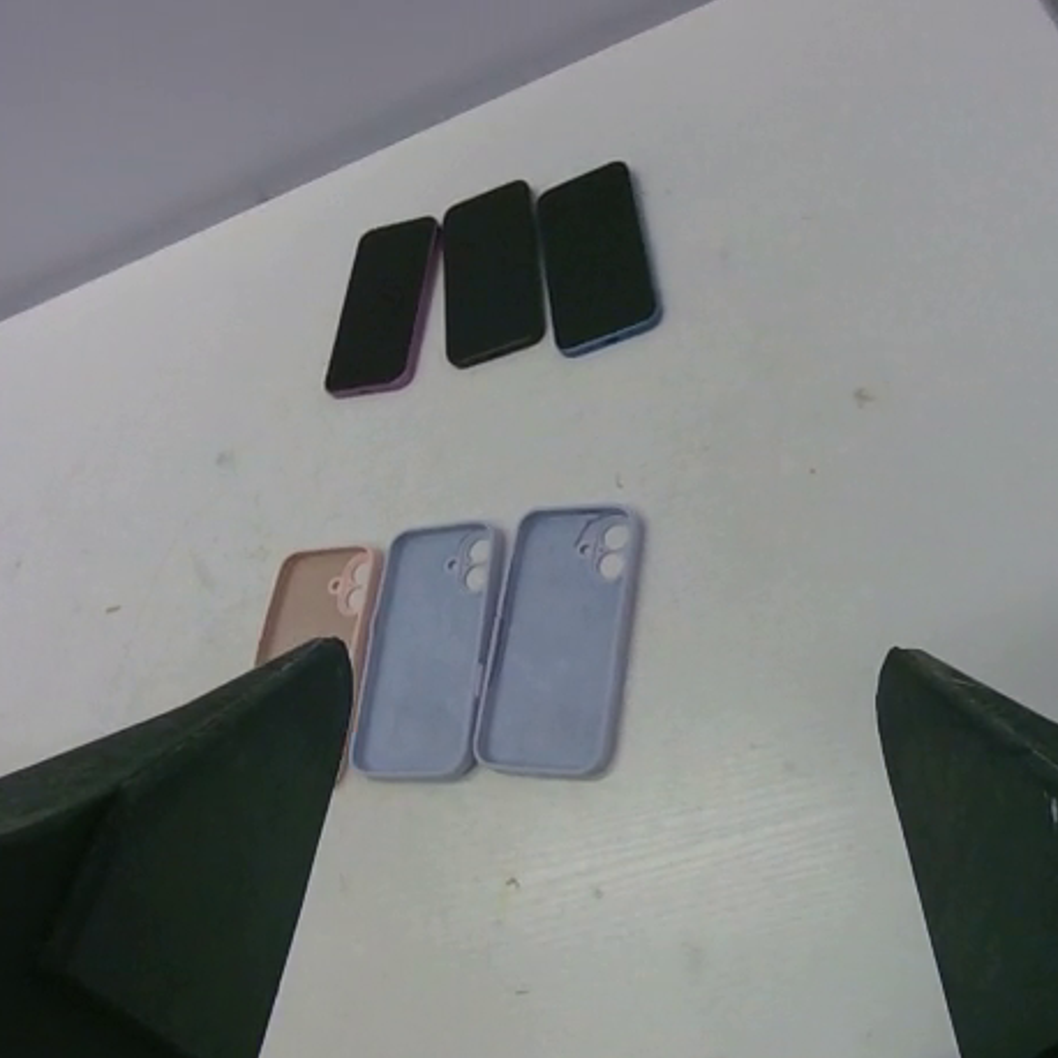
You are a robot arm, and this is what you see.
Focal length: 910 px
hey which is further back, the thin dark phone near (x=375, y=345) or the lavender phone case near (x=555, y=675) The thin dark phone.
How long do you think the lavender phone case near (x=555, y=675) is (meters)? 0.148 m.
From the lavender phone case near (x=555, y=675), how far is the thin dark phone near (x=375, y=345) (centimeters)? 29.3 cm.
